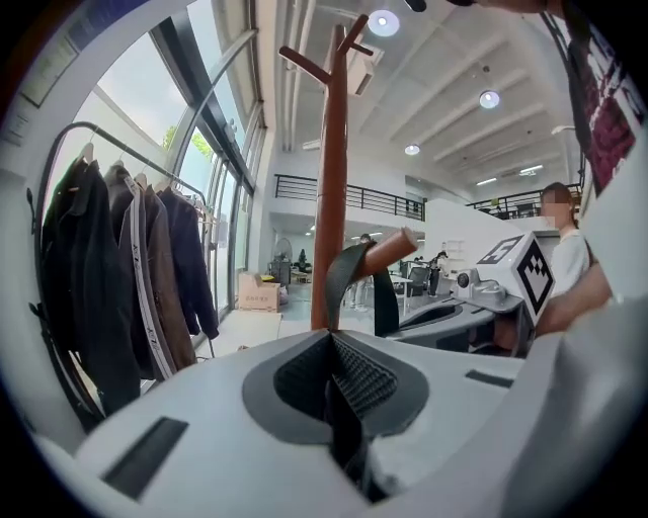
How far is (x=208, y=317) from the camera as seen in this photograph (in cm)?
62.4

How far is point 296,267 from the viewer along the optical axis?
5506 millimetres

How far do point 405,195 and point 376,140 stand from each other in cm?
245.9

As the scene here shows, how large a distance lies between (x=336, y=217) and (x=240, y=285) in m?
2.82

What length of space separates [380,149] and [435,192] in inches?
124.48

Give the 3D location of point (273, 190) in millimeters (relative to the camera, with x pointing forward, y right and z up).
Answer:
(4381, -1595, 2058)

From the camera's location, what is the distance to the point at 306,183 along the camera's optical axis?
182.46 inches

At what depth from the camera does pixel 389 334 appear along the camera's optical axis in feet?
0.41

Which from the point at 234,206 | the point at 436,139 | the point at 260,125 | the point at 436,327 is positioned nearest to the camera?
the point at 436,327

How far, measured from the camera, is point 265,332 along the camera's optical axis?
1928mm

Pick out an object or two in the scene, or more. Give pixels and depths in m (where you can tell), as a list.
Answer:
- strap (340, 276)
- peg (392, 252): 0.097 m

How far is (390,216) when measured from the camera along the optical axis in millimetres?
5282

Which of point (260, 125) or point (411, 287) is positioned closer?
point (411, 287)

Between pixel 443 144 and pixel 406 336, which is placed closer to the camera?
pixel 406 336

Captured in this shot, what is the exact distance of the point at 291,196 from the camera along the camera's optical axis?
4.59 meters

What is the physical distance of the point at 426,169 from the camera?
17.519ft

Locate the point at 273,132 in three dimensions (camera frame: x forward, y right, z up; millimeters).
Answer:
(3362, -1404, 3417)

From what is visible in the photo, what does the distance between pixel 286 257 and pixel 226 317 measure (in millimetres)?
1768
